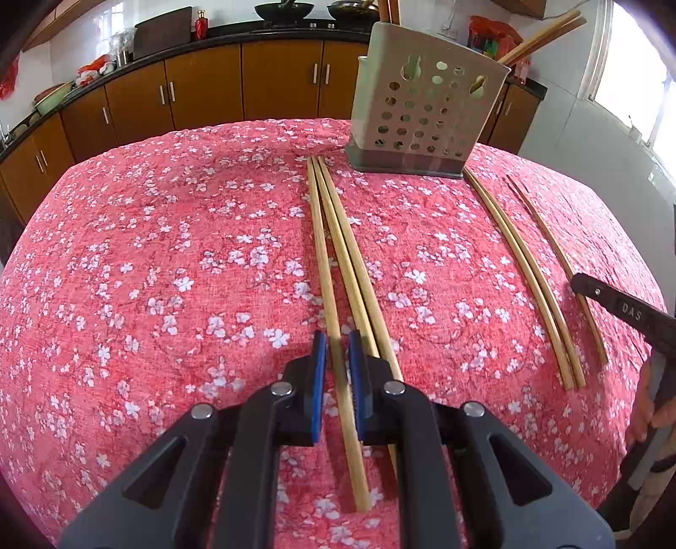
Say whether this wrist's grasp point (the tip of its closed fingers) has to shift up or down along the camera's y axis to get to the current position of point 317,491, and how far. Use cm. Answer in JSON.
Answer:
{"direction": "down", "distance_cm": 6.1}

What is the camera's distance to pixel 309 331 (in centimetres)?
13.5

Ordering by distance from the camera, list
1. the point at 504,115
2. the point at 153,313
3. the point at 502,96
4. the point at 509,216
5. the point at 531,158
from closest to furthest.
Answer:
the point at 153,313 → the point at 509,216 → the point at 502,96 → the point at 504,115 → the point at 531,158

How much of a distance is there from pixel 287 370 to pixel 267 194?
0.15 m

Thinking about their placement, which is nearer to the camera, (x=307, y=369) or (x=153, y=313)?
(x=307, y=369)

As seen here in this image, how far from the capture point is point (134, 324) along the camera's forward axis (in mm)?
119

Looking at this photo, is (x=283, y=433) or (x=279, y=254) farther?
(x=279, y=254)

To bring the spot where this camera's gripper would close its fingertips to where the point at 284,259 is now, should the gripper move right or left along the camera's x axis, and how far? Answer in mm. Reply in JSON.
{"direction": "left", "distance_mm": 33}

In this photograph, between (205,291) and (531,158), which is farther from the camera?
(531,158)

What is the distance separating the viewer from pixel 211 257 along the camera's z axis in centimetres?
15.6

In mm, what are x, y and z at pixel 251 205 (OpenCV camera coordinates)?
(-67, -55, 190)

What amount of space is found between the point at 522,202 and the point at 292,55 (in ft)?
3.92

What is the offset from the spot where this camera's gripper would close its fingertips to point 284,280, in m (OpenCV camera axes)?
(-0.031, -0.032, 0.022)

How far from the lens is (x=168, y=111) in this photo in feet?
2.95

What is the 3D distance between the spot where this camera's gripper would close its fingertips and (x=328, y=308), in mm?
20

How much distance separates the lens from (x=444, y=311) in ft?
0.50

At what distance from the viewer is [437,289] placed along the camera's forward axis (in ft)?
0.52

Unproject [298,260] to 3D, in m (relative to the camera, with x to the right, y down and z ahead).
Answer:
(-0.024, -0.009, 0.162)

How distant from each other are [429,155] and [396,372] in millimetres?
210

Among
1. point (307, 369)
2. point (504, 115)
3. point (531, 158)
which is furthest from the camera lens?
point (531, 158)

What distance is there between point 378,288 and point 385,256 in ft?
0.09

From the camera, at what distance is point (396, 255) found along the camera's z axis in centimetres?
17.3

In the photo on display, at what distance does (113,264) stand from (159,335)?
3.22 inches

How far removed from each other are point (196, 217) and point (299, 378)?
0.512ft

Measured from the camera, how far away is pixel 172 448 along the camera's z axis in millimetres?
48

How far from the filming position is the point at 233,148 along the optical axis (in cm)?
24.5

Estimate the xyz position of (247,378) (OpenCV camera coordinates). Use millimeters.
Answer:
(-44, 50, 115)
